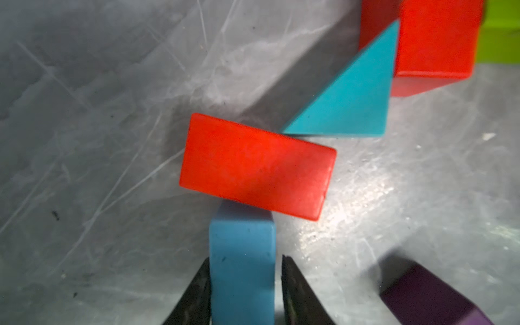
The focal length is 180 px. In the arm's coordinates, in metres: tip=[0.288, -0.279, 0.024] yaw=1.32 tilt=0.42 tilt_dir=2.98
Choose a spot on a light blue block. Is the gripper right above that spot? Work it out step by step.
Light blue block: at (242, 229)
Going straight down, the gripper lands at: (254, 265)
Gap right in the image: about -0.004 m
Gap up in the image: about 0.026 m
Image right, in the arm's axes = (cos(yaw), sin(yaw)) = (cos(1.32), sin(1.32)) = (0.248, 0.969)
Image up, in the arm's axes = (-sin(yaw), cos(yaw)) = (-0.969, 0.248)
Move = gap right * image right + gap up * image up = -0.004 * (0.248, 0.969) + 0.026 * (-0.969, 0.248) = (-0.026, 0.003) m
New position = tip + move = (0.288, -0.279) + (-0.026, 0.003) = (0.262, -0.276) m
Length of the move = sqrt((-0.026)^2 + 0.003^2) = 0.026 m
Lined up (within 0.02 m)? 0.026 >= 0.02, so no
